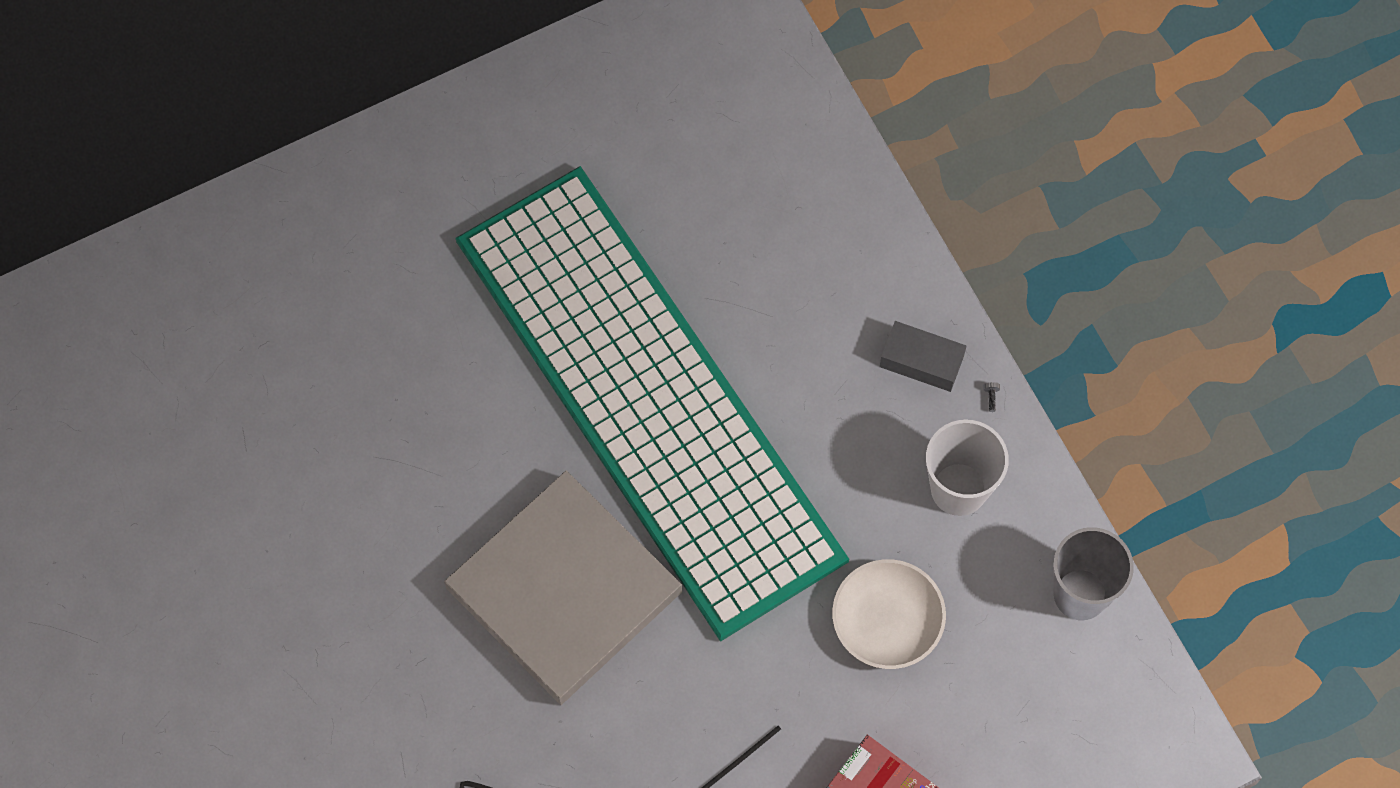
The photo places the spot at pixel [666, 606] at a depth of 240 centimeters.
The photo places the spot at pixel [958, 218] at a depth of 329 centimeters.
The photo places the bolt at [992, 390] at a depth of 246 centimeters.
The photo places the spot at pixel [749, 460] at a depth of 243 centimeters.
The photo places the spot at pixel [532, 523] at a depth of 240 centimeters.
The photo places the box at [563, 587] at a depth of 238 centimeters.
